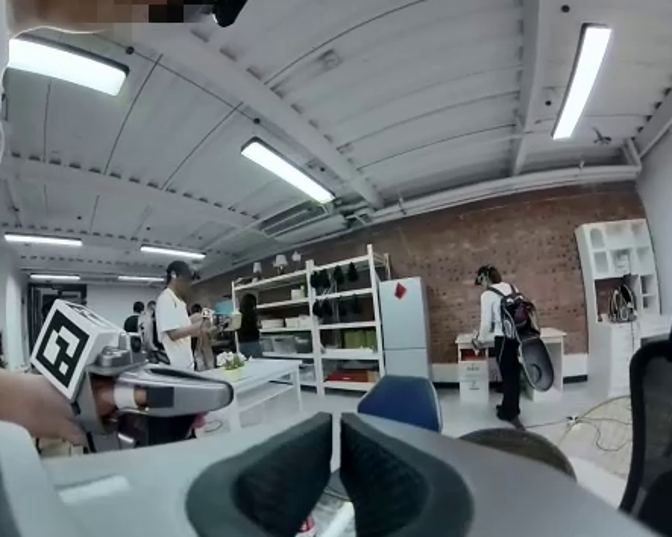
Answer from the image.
depth check: the spot at pixel column 360, row 328 vs the spot at pixel column 486, row 106, which is farther
=> The spot at pixel column 360, row 328.
Depth difference? the spot at pixel column 340, row 207 vs. the spot at pixel column 372, row 336. Use cm. A rough figure will do. Don't use digits.
=> Forty-five centimetres.
Work out how far the spot at pixel column 143, row 357 is from the camera's viewpoint. Use cm. A rough figure will do. Don't use digits.
=> Twenty centimetres.
depth from camera for the spot at pixel column 524, row 278
Use cm. A rough figure will do. Don't use digits.
=> Two hundred forty-eight centimetres.
Depth to the spot at pixel column 138, row 231, please. Use cm. A rough figure will do. Don't use digits.
=> Three hundred twenty-nine centimetres.
How far do you reckon the spot at pixel column 486, row 106 is from the spot at pixel column 524, row 278 (cm)? A rough figure will do. Don't use digits.
=> Two hundred nine centimetres.
